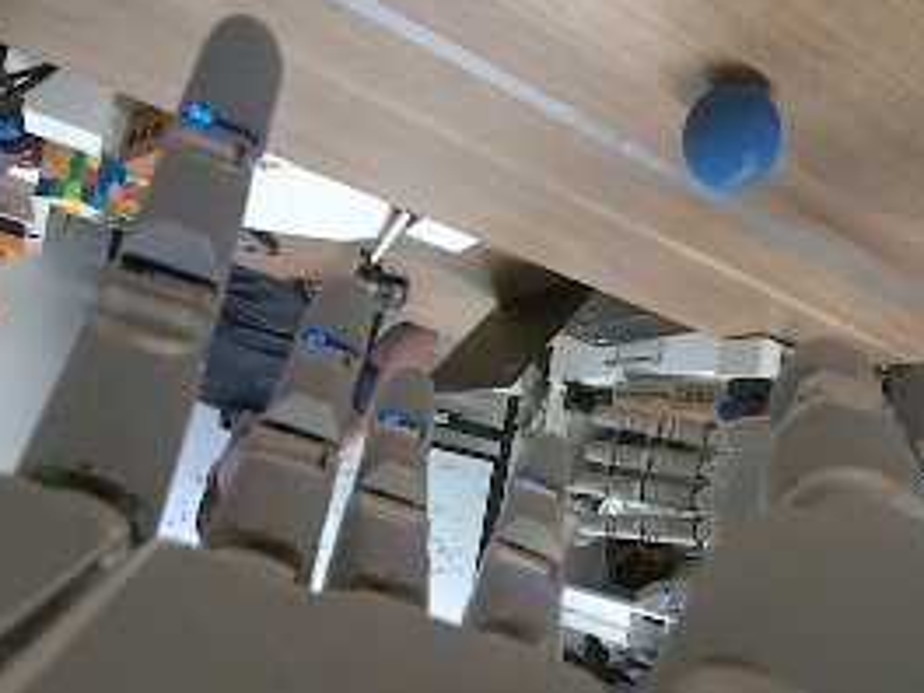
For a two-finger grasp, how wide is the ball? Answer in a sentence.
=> The ball is approximately 52mm in width.
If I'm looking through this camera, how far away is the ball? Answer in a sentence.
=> Relative to the camera, the ball sits at a depth of 431mm.
